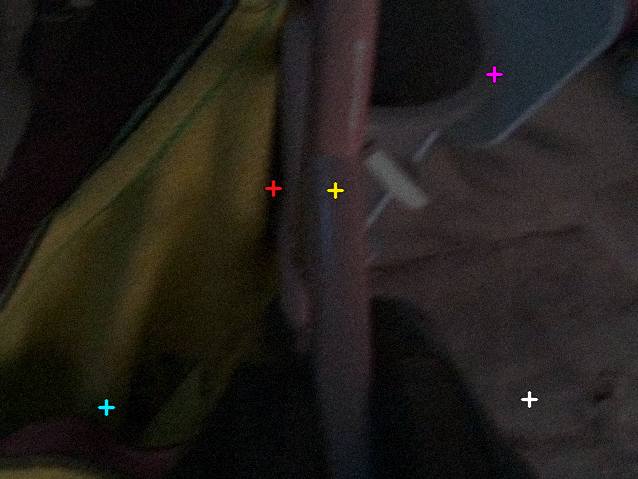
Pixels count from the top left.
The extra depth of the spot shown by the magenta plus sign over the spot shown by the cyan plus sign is 15 inches.
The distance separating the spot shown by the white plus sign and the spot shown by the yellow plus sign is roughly 43 inches.
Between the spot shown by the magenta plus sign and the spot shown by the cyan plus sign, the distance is 18 inches.
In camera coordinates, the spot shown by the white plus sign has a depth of 43 inches.
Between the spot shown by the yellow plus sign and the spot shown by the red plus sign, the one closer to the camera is the spot shown by the yellow plus sign.
